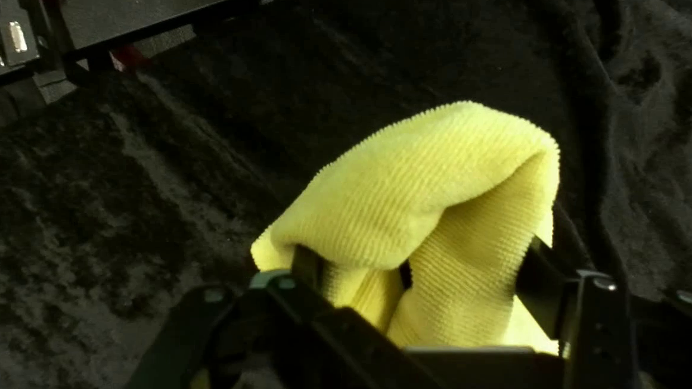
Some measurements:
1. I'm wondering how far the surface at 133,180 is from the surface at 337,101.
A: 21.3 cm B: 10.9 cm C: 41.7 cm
B: 10.9 cm
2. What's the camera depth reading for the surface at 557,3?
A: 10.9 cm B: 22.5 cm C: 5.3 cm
B: 22.5 cm
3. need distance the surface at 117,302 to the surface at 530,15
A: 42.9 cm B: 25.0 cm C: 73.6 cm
B: 25.0 cm
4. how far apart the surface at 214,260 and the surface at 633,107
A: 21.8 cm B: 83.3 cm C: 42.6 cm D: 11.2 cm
A: 21.8 cm
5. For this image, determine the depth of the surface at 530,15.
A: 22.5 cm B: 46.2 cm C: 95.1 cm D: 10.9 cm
A: 22.5 cm
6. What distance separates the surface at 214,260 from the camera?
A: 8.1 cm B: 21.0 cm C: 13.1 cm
B: 21.0 cm
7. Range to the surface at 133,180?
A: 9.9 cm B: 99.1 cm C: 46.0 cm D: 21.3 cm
D: 21.3 cm
